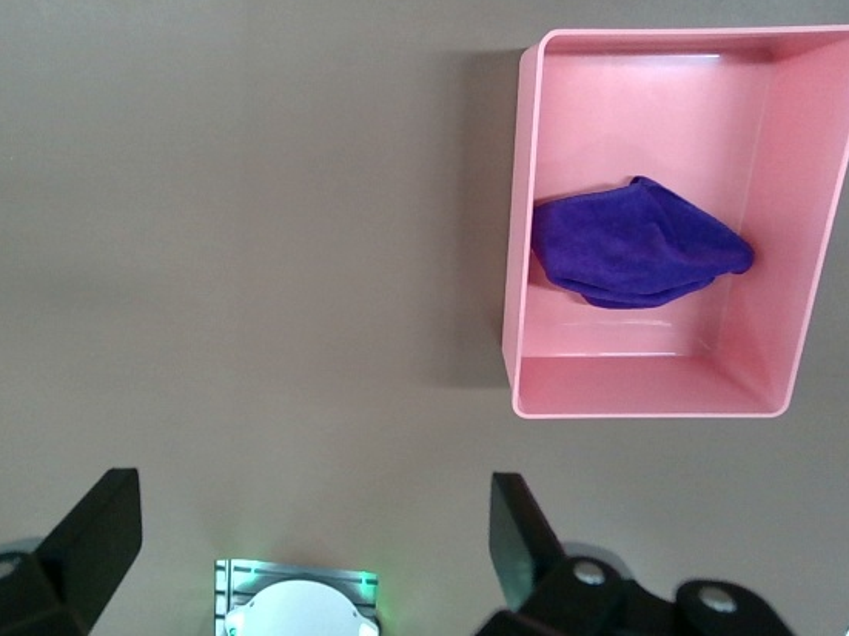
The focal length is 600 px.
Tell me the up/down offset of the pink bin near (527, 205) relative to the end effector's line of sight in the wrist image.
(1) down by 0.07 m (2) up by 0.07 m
2
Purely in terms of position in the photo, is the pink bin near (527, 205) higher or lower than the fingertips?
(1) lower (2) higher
2
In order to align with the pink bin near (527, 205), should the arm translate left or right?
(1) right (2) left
1
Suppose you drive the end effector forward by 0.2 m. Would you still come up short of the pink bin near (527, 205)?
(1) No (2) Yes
2
